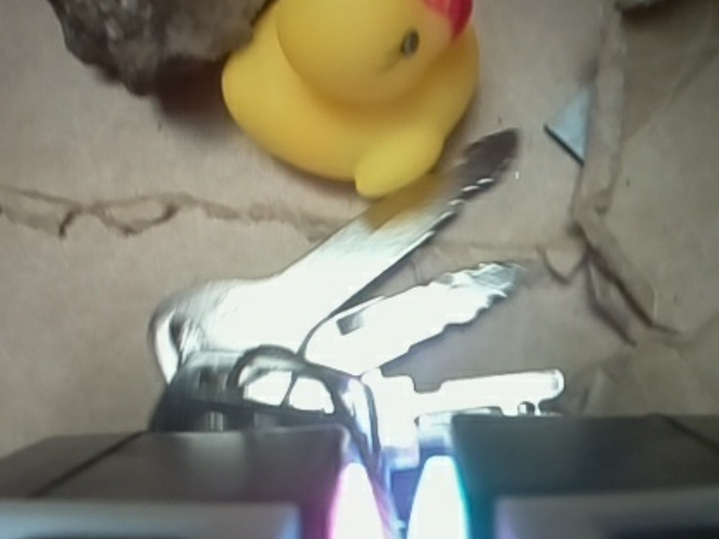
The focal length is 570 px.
> So is the spot at (645, 116) further from the camera than 200 mm, would you say? Answer yes or no.
No
> what is distance of the spot at (325, 55) to the camera
No need to be exact.
That's 62 mm.
> What is the distance between the camera and the spot at (500, 402)? No need to be exact.
It's 79 mm away.
> Tell me the distance from the viewpoint to the spot at (261, 6). No need to be exact.
It's roughly 73 mm from the lens.
